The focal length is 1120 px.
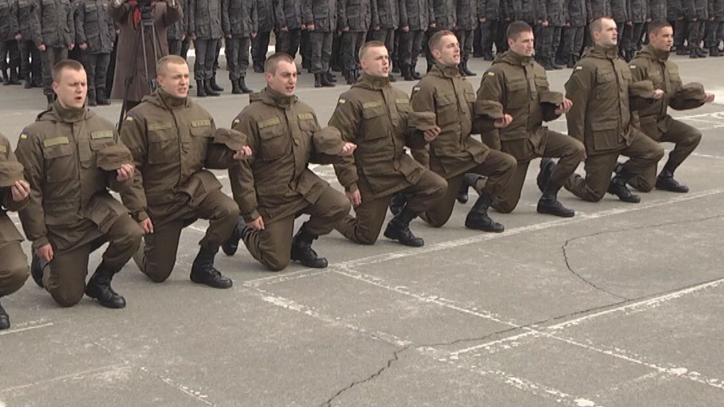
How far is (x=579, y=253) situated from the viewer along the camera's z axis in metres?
8.37

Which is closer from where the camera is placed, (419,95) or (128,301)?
(128,301)

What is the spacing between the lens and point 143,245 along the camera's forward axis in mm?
7588

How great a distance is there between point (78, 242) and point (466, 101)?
3570 millimetres

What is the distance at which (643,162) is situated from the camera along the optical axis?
1055cm

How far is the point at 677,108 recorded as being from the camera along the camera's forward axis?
1101 centimetres

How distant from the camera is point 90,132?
6.78 metres

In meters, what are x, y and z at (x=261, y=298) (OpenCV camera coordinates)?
(-0.63, 0.60, 7.09)

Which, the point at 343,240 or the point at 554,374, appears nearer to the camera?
the point at 554,374

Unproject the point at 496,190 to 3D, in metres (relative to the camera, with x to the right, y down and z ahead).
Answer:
(1.12, -0.11, 9.49)

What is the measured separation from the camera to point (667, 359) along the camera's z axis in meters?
5.99

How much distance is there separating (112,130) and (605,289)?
3.32 meters

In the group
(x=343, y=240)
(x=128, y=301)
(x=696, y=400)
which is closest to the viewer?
(x=696, y=400)

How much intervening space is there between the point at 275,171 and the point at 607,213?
3.51 metres

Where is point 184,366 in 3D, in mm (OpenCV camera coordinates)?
(-910, 834, 5746)

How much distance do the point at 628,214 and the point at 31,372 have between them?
233 inches

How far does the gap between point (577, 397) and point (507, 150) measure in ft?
14.7

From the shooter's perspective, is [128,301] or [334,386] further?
[128,301]

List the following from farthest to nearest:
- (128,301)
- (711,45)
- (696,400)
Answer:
(711,45) → (128,301) → (696,400)

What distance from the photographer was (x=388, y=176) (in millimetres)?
8474

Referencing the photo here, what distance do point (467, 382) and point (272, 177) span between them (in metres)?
2.69

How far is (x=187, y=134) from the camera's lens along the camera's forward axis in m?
7.28

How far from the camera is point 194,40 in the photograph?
1858 cm
